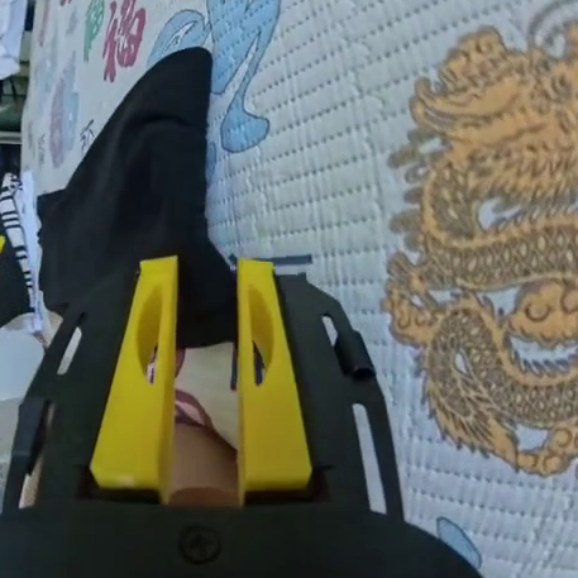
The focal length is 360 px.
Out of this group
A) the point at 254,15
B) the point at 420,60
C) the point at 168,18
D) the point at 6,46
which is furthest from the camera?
the point at 6,46

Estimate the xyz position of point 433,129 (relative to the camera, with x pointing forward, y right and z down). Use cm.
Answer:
(12.9, 5.9, -6.0)

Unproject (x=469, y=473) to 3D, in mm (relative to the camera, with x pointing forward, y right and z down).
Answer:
(131, 78, 75)

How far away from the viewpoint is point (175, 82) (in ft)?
0.658

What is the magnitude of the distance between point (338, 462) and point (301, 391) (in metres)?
0.018

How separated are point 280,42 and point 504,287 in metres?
0.161

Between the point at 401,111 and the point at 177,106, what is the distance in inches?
5.68

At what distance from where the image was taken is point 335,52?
149 mm

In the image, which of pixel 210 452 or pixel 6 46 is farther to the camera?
pixel 6 46

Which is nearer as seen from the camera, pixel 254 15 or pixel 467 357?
pixel 467 357

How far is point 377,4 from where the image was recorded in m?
0.129

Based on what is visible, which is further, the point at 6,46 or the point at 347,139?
the point at 6,46

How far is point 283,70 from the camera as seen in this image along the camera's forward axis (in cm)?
17.0

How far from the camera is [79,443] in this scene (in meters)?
0.058

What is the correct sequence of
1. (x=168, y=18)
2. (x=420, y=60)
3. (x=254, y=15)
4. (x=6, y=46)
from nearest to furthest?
(x=420, y=60) < (x=254, y=15) < (x=168, y=18) < (x=6, y=46)

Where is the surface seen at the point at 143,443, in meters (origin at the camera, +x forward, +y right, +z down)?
(0.062, -0.027, 0.031)

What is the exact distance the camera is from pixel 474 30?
10.8 centimetres

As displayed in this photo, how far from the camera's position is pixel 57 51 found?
47.3cm

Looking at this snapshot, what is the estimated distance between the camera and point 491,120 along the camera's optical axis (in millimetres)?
113

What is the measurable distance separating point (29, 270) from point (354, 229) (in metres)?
0.775

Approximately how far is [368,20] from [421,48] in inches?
1.22

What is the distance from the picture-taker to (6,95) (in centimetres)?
111.9

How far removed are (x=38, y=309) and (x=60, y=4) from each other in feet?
2.111
